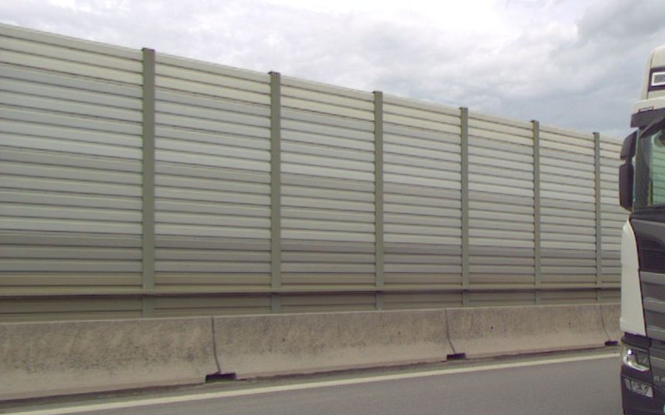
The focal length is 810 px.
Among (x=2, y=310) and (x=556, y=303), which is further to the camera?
(x=556, y=303)

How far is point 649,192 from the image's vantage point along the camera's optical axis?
24.1 ft

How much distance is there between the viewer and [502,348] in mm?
12943

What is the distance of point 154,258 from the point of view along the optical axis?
1144 cm

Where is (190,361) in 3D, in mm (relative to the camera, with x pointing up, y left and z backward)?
(-1829, 1729, -10092)

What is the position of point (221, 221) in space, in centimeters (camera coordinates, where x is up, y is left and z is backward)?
(-21, 161, -1209)

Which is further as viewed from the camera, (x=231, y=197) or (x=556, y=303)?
(x=556, y=303)

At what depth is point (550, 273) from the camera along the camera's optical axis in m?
16.0

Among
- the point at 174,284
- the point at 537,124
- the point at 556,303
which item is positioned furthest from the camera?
the point at 537,124

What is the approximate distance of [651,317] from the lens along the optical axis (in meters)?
6.94

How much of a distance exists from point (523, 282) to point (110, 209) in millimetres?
8116

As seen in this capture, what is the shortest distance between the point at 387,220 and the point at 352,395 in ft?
16.5

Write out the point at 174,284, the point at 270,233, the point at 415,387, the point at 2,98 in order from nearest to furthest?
the point at 415,387, the point at 2,98, the point at 174,284, the point at 270,233

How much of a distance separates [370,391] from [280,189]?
415cm

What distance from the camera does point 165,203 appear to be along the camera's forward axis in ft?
38.1

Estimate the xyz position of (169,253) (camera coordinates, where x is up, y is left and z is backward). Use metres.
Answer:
(-0.64, 2.25, -11.60)

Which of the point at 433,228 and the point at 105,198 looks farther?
the point at 433,228

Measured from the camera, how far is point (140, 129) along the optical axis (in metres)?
11.5

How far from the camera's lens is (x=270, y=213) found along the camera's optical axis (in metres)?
12.5

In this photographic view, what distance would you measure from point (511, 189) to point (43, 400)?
9602 mm

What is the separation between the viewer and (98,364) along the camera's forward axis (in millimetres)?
9511

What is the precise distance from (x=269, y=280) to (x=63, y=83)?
389 centimetres

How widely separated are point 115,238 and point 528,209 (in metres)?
8.21
